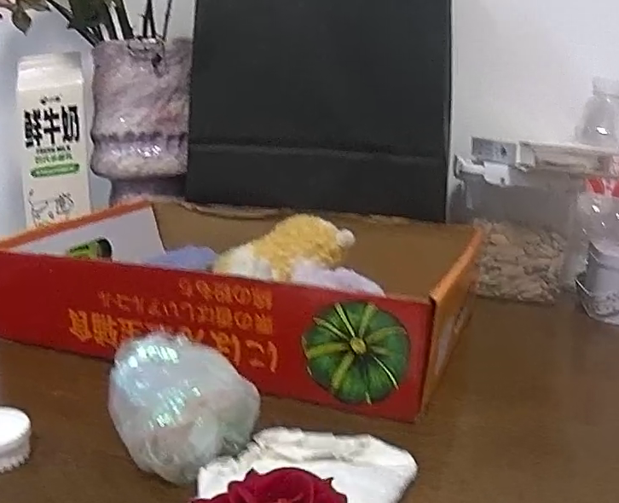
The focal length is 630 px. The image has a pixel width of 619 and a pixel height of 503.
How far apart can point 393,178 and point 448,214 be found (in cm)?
5.9

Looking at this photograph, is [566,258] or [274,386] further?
[566,258]

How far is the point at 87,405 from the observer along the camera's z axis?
1.104ft

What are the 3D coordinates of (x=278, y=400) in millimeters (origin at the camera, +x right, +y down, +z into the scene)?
(-17, 83, 349)

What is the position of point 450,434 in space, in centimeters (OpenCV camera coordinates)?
(7.5, 9.4, 31.9)

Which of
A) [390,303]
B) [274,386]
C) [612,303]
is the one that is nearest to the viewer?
[390,303]

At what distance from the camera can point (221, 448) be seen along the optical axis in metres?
0.262

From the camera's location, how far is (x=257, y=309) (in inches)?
13.53

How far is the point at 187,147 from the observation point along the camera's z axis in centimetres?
63.2

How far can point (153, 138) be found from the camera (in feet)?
2.035

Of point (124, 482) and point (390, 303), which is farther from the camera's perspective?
point (390, 303)

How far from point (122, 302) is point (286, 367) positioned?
0.112m

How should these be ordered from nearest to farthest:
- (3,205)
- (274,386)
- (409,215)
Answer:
(274,386) → (409,215) → (3,205)

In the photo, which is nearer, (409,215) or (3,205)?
(409,215)

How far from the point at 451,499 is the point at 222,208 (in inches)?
15.65

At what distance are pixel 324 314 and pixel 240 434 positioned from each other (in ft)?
0.279

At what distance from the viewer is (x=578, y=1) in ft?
1.939

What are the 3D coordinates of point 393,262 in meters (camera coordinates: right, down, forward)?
(0.072, 0.008, 0.541)

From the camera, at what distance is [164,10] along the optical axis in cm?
70.2

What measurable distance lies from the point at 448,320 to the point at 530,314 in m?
0.194

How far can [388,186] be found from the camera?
0.572 metres

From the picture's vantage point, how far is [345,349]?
33.0 cm

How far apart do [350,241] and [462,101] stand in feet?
0.936
